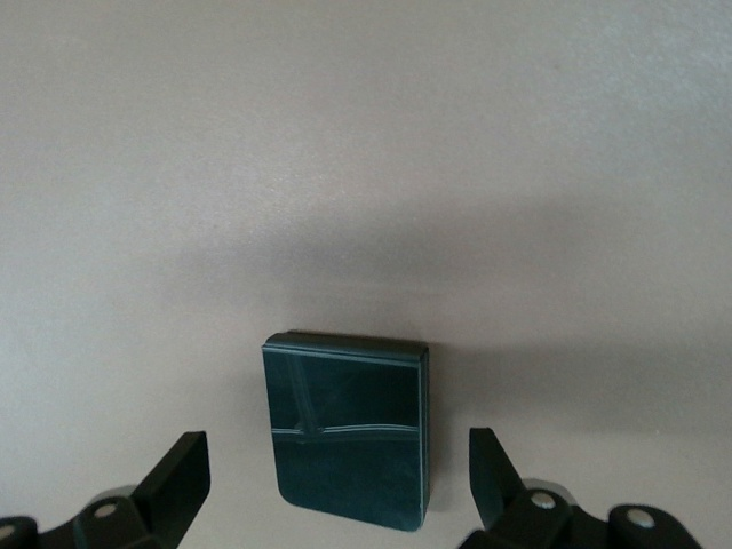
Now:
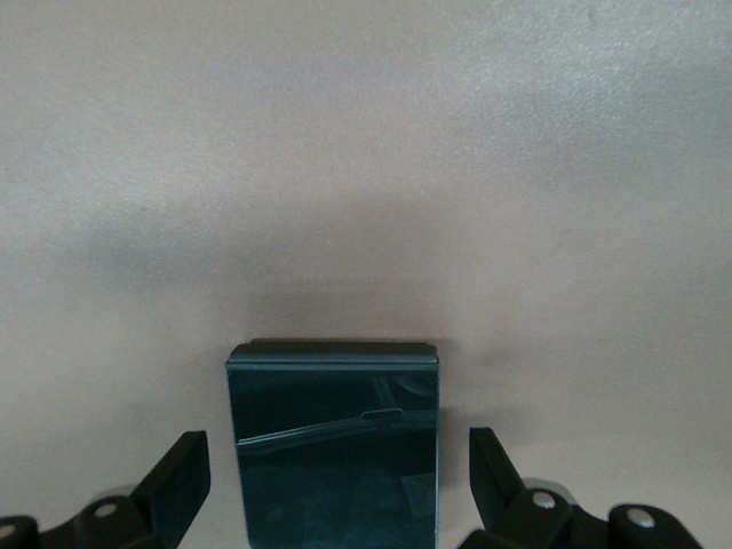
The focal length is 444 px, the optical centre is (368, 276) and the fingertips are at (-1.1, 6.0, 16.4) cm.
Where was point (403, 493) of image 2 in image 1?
[394, 470]
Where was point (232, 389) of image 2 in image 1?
[267, 368]
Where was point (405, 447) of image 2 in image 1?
[394, 431]
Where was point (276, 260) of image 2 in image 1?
[307, 267]
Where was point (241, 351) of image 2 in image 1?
[274, 338]
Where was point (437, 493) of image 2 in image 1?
[422, 474]
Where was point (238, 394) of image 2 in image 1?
[271, 372]
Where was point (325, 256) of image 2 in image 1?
[343, 266]
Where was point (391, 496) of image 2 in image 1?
[384, 471]
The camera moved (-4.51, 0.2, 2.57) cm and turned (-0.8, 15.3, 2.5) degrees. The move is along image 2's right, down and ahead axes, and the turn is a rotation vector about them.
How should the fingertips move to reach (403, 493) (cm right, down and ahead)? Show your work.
Match in image 1: (394, 470)
Lens distortion: small
With the camera's turn undone = (394, 470) rotated by (0.8, -15.3, -2.5) degrees = (283, 467)
Parallax in x = 283 - 403 = -120 px
Pixels from centre = 283 - 368 = -85 px
Depth = (focal length × move right - pixels from centre × move ahead) / parallax = (444 × (-4.51) - (-85) × 2.57) / (-120) = (-2002.44 - (-218.45)) / (-120) = -1783.99 / (-120) = 14.9 cm
Right of the camera = (x - centre x) × depth / focal length = (403 - 368) × 14.9 / 444 = 1.2 cm
Down from the camera = (y - centre y) × depth / focal length = (493 - 276) × 14.9 / 444 = 7.3 cm
From the fingertips = (right, down, depth) - fingertips = (1.2, 7.3, 14.9) - (-1.1, 6.0, 16.4) = (2.3, 1.3, -1.5) cm
Between the fingers? maybe
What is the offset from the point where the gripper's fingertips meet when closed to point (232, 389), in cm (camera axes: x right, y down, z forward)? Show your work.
Match in image 1: (267, 368)
Lens distortion: small
With the camera's turn undone = (267, 368) rotated by (0.8, -15.3, -2.5) degrees = (136, 378)
Parallax in x = 136 - 232 = -96 px
Pixels from centre = 136 - 368 = -232 px
Depth = (focal length × move right - pixels from centre × move ahead) / parallax = (444 × (-4.51) - (-232) × 2.57) / (-96) = (-2002.44 - (-596.24)) / (-96) = -1406.2 / (-96) = 14.6 cm
Right of the camera = (x - centre x) × depth / focal length = (232 - 368) × 14.6 / 444 = -4.5 cm
Down from the camera = (y - centre y) × depth / focal length = (389 - 276) × 14.6 / 444 = 3.7 cm
From the fingertips = (right, down, depth) - fingertips = (-4.5, 3.7, 14.6) - (-1.1, 6.0, 16.4) = (-3.4, -2.3, -1.8) cm
Between the fingers? no
